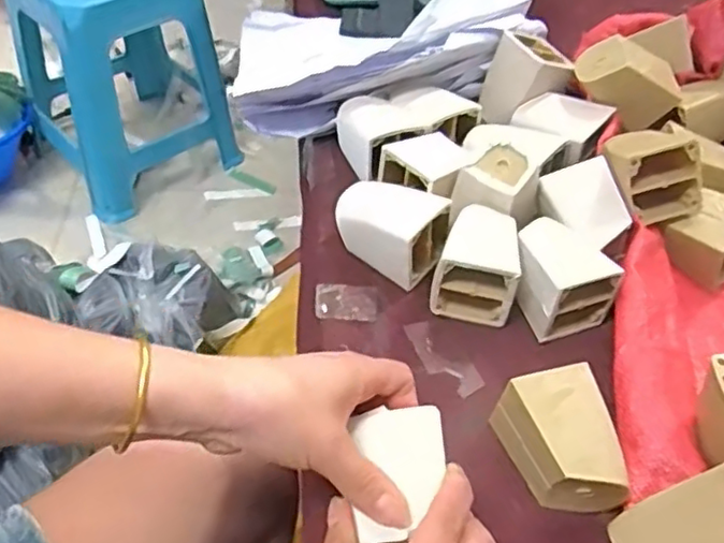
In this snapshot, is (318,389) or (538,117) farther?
(538,117)

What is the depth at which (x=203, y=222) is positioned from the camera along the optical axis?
152.1 centimetres

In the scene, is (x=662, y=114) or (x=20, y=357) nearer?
(x=20, y=357)

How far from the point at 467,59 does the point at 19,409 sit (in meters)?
0.493

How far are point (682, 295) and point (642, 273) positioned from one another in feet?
0.209

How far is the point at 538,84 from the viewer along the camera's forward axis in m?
0.612

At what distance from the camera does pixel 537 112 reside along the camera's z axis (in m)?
0.612

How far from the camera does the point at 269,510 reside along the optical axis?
550 millimetres

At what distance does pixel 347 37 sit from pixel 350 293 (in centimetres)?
36.7

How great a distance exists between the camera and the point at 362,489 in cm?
35.0

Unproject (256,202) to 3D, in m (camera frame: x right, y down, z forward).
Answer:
(-0.247, -0.162, 1.602)

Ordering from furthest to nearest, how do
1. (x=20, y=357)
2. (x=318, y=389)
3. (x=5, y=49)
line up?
(x=5, y=49) > (x=318, y=389) > (x=20, y=357)

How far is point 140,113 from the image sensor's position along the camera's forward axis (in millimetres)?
1762

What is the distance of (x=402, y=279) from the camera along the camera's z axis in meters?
0.519

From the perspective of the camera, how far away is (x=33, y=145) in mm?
1651

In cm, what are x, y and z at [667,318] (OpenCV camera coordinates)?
(21.0, 3.2, 47.2)

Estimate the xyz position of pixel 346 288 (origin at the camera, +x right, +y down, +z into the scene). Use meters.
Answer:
(-0.012, 0.013, 0.524)

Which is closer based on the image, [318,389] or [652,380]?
[318,389]

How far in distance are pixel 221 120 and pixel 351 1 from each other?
2.762 feet

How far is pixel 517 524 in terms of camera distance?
0.405 metres

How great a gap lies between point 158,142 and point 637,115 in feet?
3.782

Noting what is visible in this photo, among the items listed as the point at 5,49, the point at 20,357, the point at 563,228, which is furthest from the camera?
the point at 5,49

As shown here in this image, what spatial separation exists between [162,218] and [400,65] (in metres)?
1.000
